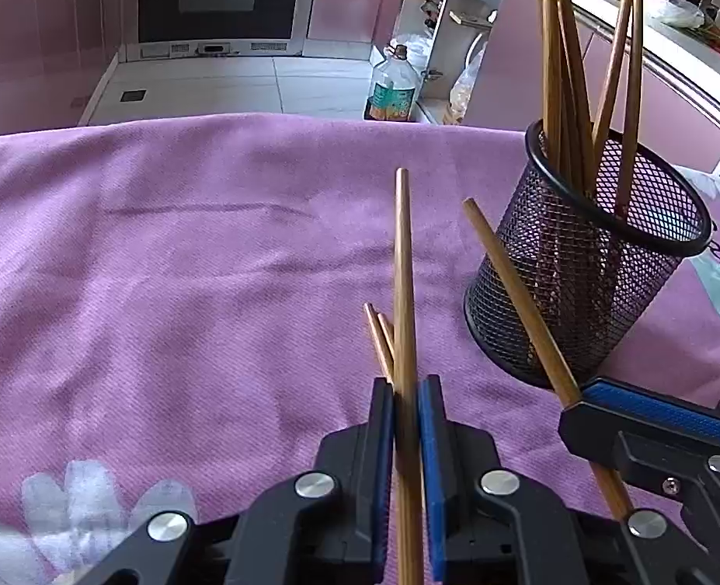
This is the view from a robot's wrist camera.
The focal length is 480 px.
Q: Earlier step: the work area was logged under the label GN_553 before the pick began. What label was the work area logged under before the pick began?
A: The work area was logged under the label GN_553.
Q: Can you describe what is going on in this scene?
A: Black gripper jaws with blue pads are holding a thin wooden stick above a table covered by a purple cloth, and another jaw is visible on the right beside a second stick. A black mesh cup with more wooden sticks in it stands on the right side of the table. Behind the table are a tiled floor, pink cabinets and a clear bottle with a green label.
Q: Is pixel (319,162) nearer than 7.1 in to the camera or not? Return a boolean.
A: False
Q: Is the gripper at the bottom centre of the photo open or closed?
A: Closed around a stick
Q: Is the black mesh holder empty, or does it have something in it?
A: It has wooden sticks in it
